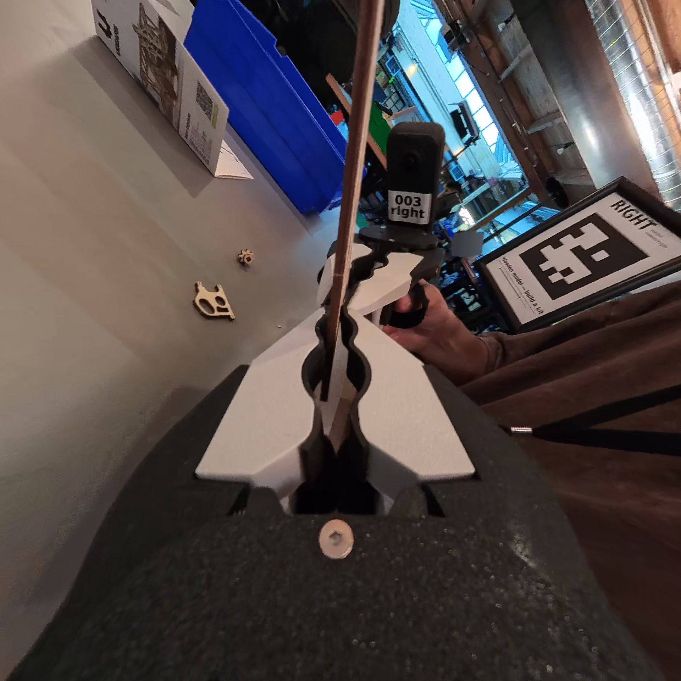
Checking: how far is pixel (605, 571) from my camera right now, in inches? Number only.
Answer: 7.3
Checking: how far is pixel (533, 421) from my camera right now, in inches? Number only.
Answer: 11.4
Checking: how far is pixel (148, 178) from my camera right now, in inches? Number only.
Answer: 9.6
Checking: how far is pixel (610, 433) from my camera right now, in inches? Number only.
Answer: 9.3
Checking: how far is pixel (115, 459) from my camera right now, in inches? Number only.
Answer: 5.3
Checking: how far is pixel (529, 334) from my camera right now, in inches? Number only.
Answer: 15.9
